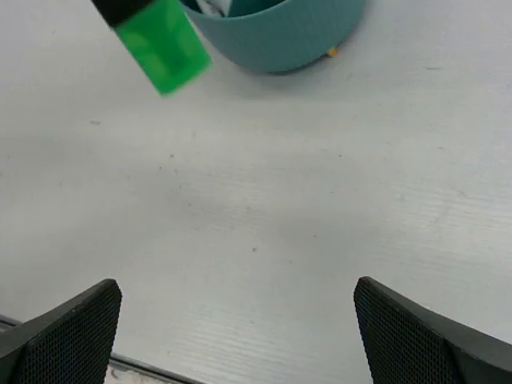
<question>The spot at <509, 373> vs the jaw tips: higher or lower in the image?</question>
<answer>lower</answer>
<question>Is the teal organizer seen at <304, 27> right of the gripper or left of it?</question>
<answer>right</answer>
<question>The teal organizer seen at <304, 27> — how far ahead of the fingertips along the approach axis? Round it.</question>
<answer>22 cm</answer>
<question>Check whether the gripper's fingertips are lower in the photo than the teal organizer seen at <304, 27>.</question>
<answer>yes</answer>
